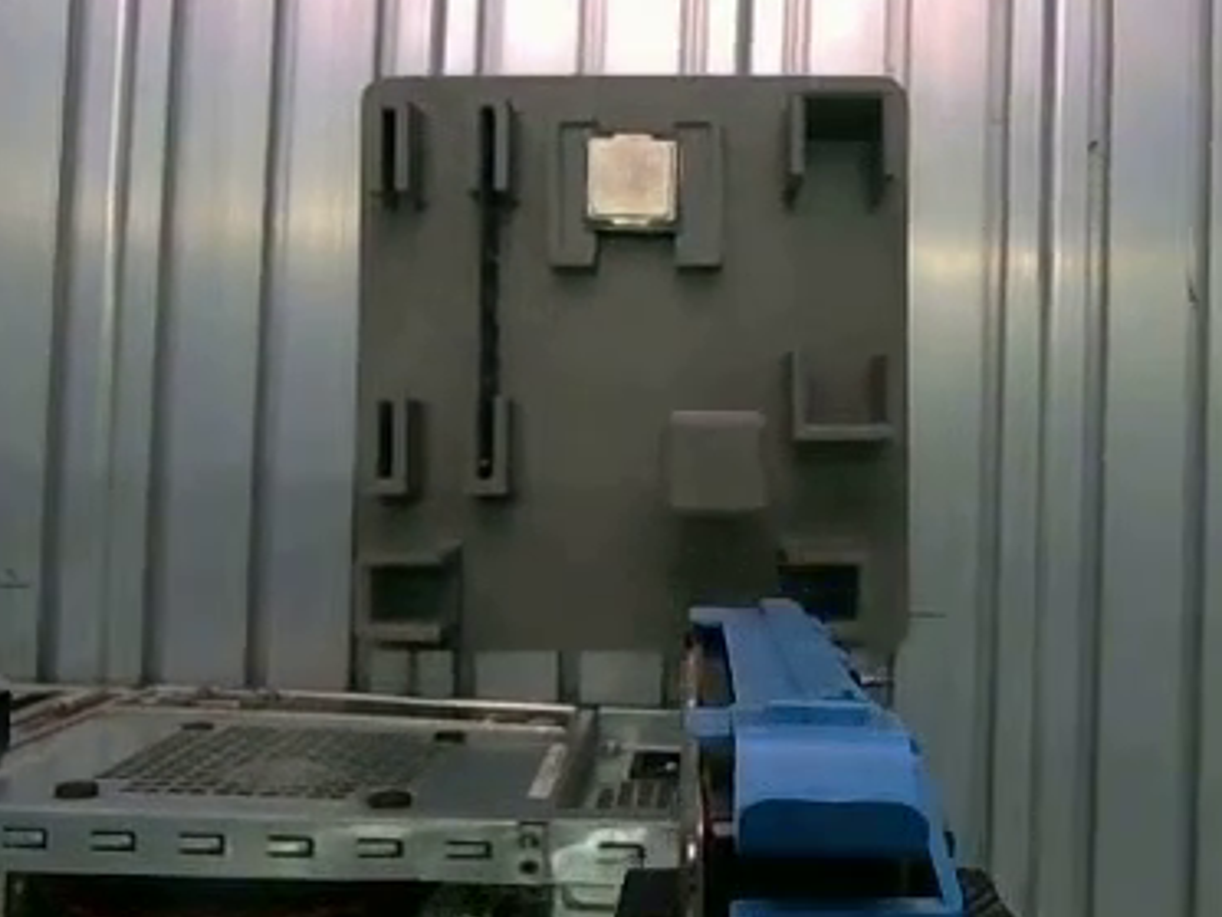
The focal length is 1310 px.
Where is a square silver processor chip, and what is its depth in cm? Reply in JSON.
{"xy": [629, 162], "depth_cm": 48.4}
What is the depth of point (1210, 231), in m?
0.51
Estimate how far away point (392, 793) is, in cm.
34.2
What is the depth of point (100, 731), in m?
0.41
